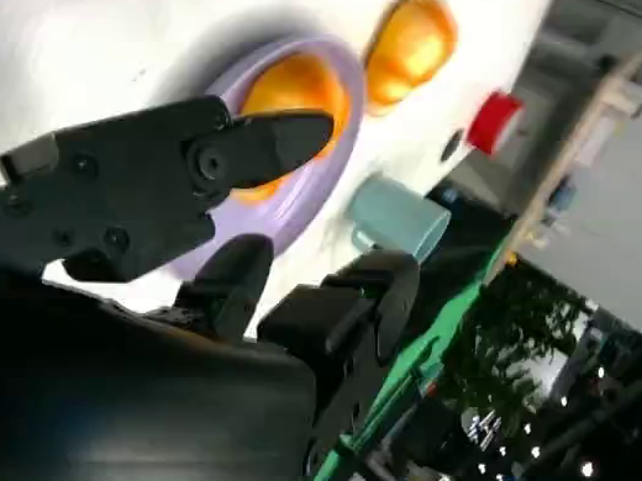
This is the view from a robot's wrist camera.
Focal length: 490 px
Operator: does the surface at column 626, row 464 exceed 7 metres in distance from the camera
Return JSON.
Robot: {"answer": false}
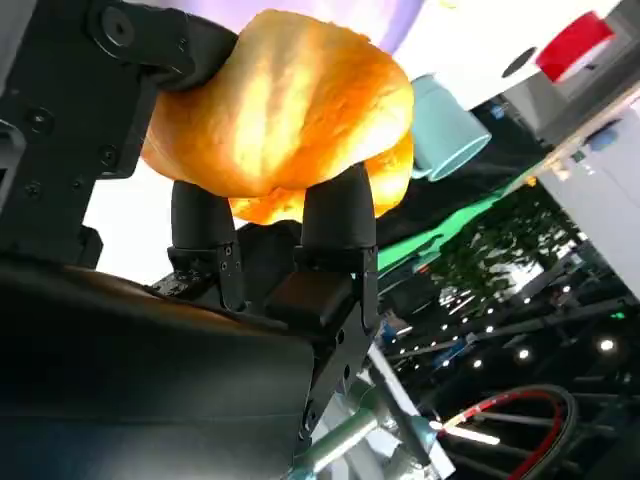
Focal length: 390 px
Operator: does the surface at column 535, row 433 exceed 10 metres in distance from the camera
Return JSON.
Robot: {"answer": false}
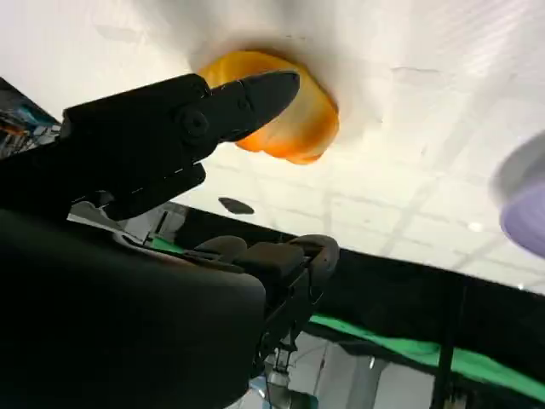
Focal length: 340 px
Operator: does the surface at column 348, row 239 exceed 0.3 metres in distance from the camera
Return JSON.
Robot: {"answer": true}
